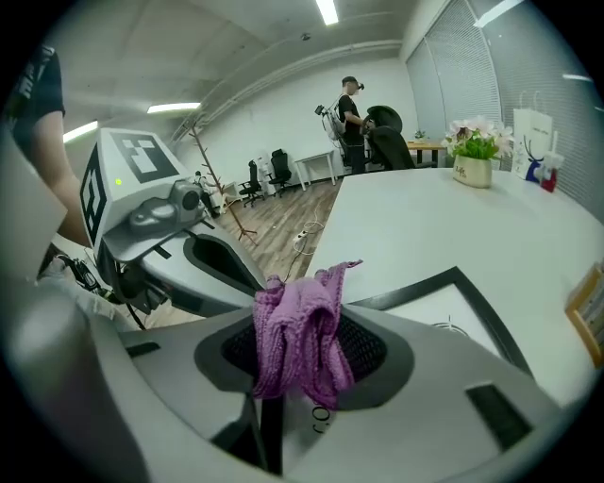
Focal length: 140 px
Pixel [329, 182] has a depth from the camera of 3.5 m.
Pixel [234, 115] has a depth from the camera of 3.2 m.
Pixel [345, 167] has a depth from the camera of 3.2 m.
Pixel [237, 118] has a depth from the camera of 3.2 m.
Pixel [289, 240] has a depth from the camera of 1.8 m.
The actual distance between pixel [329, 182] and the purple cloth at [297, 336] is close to 3.8 m.
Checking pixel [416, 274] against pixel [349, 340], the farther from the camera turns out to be pixel [416, 274].
